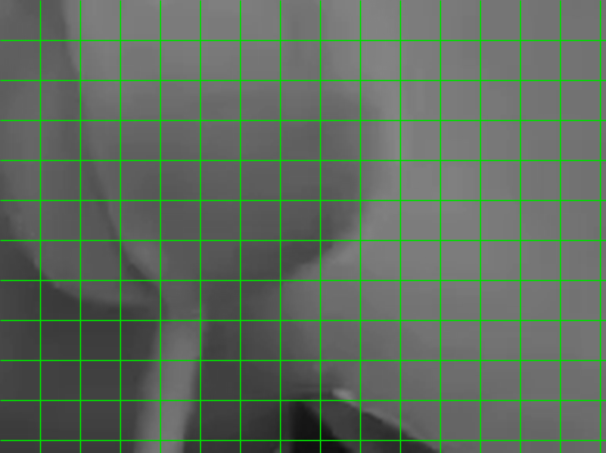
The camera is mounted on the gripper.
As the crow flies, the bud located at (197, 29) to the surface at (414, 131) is 3.5 centimeters.
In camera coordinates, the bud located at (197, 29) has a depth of 8.6 centimeters.
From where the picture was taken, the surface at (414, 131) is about 11.4 centimeters away.
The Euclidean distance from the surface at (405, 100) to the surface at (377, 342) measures 2.6 centimeters.
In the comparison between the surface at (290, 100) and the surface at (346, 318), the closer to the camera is the surface at (290, 100).
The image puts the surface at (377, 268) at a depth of 11.4 centimeters.
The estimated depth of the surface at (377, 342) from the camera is 11.3 centimeters.
